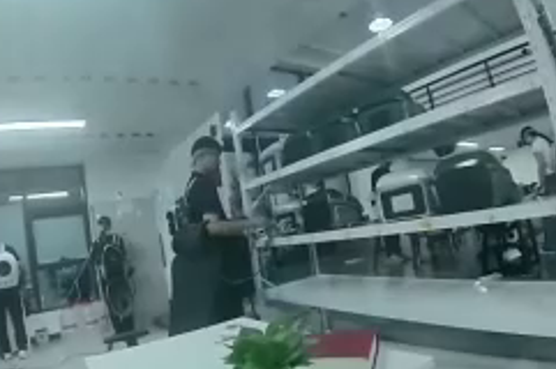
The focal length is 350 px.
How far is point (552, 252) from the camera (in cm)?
291.4
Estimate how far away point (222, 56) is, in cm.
325.0
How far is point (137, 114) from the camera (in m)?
4.241
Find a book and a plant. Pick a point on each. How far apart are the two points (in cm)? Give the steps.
Book: pixel (344, 354), depth ≈ 66.1 cm
Plant: pixel (268, 354), depth ≈ 49.2 cm
Offset across the image ≈ 17.4 cm
Depth offset = 66.1 - 49.2 = 16.9 cm
Straight-line distance = √(offset across the image² + depth offset²) = √(17.4² + 16.9²) = 24.3 cm
